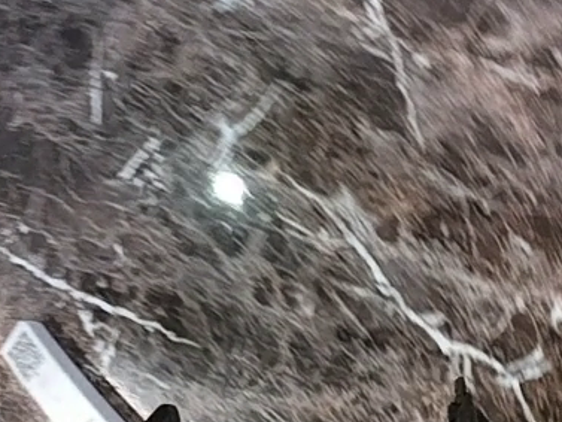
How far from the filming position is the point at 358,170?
1.029ft

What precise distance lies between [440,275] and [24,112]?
35.3 centimetres

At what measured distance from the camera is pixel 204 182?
0.337m

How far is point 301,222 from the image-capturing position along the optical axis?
31.5 centimetres

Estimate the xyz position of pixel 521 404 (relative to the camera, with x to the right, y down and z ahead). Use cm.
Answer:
(13.6, 11.4, 25.8)

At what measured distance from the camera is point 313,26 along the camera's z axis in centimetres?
34.6

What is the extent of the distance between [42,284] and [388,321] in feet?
0.814

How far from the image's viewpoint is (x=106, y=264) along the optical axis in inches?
13.47

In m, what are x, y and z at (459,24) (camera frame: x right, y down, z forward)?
(0.123, -0.127, 0.319)

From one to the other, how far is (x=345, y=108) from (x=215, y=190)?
100mm

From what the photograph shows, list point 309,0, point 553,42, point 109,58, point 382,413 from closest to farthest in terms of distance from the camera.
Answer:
point 382,413
point 553,42
point 309,0
point 109,58

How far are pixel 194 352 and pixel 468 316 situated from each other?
0.552 feet

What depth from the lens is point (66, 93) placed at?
0.388 metres

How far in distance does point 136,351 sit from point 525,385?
9.57 inches

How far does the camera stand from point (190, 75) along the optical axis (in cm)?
36.1

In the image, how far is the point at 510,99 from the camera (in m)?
0.299

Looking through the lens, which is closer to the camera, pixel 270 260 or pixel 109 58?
pixel 270 260

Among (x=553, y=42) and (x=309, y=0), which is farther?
(x=309, y=0)

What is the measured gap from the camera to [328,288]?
0.302m

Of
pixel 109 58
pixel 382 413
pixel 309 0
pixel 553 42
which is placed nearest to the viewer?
pixel 382 413

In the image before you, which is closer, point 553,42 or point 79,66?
point 553,42

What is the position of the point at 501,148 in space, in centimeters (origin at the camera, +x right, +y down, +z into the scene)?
(13.6, -3.8, 29.4)

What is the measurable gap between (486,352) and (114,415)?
234 millimetres
